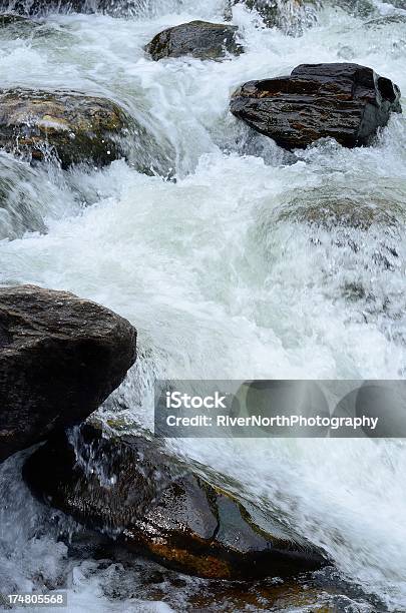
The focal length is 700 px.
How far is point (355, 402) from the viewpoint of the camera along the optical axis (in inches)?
208

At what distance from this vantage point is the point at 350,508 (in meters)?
4.31

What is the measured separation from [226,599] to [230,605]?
5 cm

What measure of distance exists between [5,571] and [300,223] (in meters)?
4.05

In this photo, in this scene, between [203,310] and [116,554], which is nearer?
[116,554]

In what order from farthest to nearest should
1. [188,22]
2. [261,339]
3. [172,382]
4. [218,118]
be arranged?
[188,22] > [218,118] > [261,339] > [172,382]

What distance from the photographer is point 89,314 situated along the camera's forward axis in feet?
11.6

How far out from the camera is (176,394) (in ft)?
15.1

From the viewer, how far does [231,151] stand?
343 inches

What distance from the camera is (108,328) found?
348cm

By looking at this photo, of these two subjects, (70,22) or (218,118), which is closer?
(218,118)

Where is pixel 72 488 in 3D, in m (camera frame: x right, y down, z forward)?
(-0.71, 0.99, 3.79)

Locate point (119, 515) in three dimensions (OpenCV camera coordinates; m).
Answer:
(-0.44, 1.10, 3.68)

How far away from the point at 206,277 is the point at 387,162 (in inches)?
132

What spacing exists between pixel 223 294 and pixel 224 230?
935 millimetres

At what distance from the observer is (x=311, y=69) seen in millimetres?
8688

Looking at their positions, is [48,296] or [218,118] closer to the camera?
[48,296]

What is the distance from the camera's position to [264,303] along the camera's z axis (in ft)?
19.4

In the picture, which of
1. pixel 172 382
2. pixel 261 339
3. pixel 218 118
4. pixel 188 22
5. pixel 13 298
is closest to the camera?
pixel 13 298

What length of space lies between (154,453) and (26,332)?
41.3 inches

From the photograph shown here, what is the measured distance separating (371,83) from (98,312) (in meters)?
6.21

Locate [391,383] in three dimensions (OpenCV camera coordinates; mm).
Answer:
(1494, 608, 5547)

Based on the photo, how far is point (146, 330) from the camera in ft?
16.3
